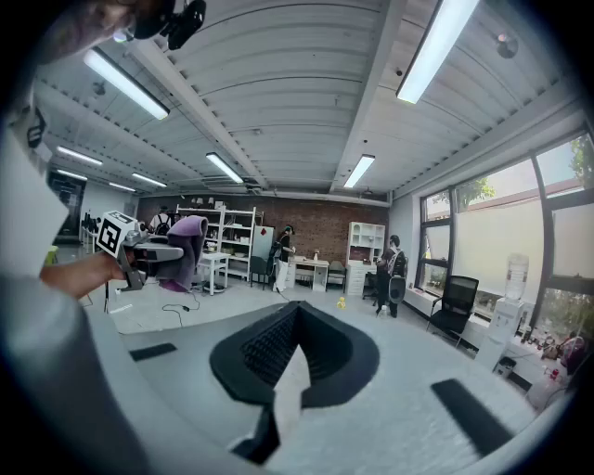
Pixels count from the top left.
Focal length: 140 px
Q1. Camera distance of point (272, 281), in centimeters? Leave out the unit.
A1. 382

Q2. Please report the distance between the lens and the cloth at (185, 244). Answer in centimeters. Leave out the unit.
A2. 24

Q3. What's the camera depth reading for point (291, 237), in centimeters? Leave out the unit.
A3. 416

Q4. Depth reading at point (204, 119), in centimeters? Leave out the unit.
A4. 134

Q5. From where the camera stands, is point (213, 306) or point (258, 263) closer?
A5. point (213, 306)

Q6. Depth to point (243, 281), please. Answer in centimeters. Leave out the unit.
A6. 349

